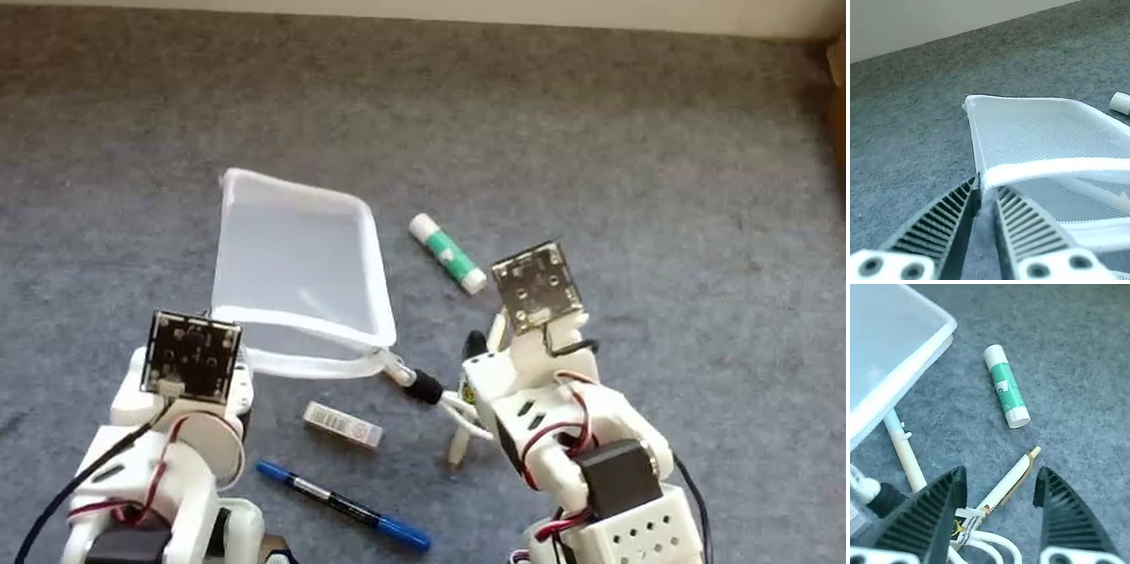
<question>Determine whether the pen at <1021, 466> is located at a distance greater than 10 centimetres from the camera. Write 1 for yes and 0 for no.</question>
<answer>1</answer>
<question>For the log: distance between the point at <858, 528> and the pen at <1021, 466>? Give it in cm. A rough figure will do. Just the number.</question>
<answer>13</answer>
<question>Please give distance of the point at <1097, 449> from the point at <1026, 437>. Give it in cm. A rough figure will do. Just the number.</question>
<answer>7</answer>
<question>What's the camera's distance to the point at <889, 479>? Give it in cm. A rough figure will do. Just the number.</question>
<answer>22</answer>
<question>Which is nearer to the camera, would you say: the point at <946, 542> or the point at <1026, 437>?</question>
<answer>point at <946, 542></answer>
